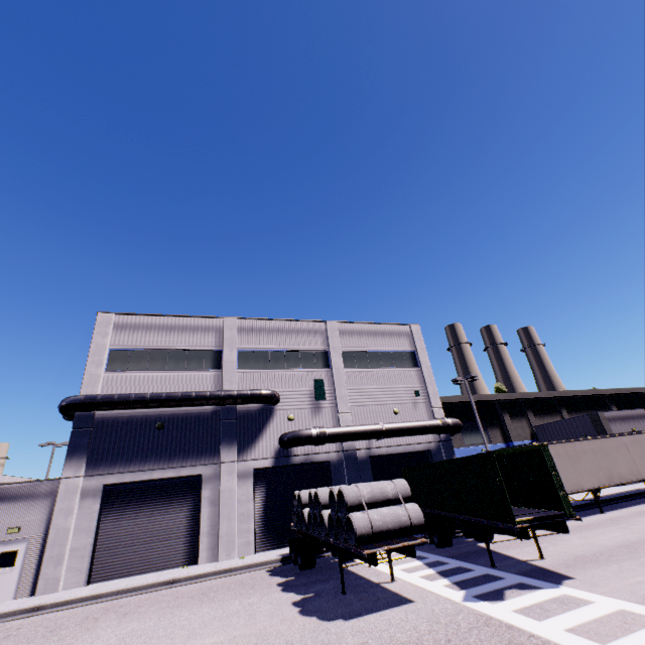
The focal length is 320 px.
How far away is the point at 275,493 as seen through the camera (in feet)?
65.8

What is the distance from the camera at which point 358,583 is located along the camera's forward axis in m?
11.6

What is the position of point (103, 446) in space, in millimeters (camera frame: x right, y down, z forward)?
(-12447, 7067, 18312)

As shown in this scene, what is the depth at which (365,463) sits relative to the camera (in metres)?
22.3

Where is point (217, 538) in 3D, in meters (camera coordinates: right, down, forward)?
(-5.85, 12.01, 17.92)

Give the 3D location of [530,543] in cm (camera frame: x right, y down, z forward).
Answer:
(897, 953, 1390)

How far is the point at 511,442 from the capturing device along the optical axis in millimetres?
38469

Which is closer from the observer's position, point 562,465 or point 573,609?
point 573,609

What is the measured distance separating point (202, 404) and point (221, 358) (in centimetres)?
379

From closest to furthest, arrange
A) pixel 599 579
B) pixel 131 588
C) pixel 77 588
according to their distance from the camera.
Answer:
pixel 599 579 < pixel 131 588 < pixel 77 588

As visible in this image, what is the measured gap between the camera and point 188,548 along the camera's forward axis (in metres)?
17.6

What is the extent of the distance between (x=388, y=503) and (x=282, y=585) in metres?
6.14

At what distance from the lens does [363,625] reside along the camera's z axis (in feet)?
26.9

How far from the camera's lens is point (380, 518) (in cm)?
970

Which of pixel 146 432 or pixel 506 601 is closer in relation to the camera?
pixel 506 601

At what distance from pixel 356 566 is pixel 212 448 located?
10.6 m

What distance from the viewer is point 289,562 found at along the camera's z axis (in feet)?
52.4

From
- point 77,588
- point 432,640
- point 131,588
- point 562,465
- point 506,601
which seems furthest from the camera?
point 562,465

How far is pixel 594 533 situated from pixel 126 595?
67.2 feet

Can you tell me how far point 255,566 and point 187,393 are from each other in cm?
998

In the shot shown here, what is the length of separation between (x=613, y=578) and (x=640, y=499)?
18375 millimetres

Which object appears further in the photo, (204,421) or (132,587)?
(204,421)

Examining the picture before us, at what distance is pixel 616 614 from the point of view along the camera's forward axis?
712 centimetres
